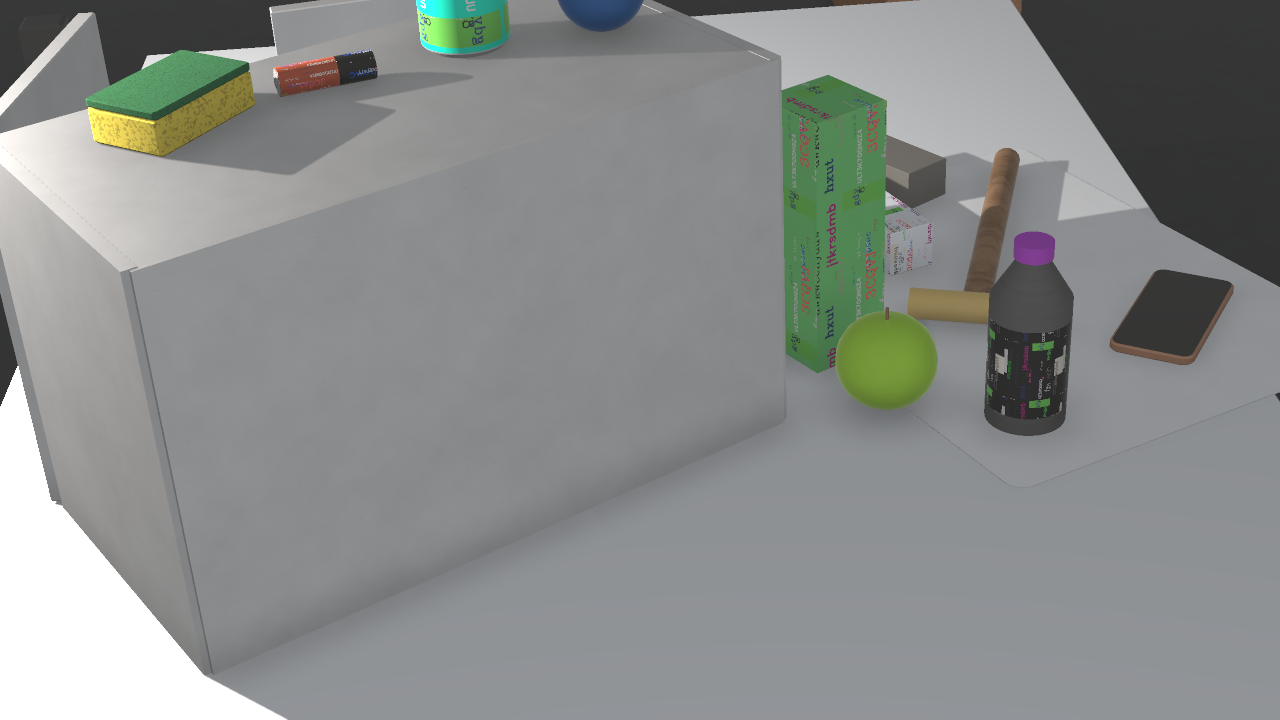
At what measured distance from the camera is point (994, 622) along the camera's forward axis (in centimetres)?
130.6

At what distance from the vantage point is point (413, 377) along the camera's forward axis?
130.1 centimetres

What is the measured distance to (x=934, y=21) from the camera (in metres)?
2.27

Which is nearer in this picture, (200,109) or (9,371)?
(200,109)

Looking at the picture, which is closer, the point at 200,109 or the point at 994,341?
the point at 200,109

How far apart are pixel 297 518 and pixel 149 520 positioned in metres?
0.10

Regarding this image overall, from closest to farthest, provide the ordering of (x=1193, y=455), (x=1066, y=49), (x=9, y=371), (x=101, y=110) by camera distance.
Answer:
(x=101, y=110) < (x=1193, y=455) < (x=9, y=371) < (x=1066, y=49)

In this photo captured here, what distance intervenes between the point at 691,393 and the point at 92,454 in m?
0.43

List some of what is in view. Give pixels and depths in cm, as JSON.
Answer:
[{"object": "battery", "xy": [325, 73], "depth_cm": 136.5}, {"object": "sponge", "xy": [170, 102], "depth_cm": 128.5}]

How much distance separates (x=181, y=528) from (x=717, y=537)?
385mm

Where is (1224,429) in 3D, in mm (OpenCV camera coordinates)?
(447, 53, 1494)

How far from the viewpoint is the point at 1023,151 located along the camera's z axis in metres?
1.95

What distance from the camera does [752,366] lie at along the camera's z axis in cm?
148.9

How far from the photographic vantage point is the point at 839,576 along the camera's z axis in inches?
53.49

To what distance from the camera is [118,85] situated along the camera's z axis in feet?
4.32

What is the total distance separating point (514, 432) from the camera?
1373mm

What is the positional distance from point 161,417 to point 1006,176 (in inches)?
36.62

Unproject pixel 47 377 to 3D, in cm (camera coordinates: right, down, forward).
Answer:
(-42.0, 1.2, 138.4)
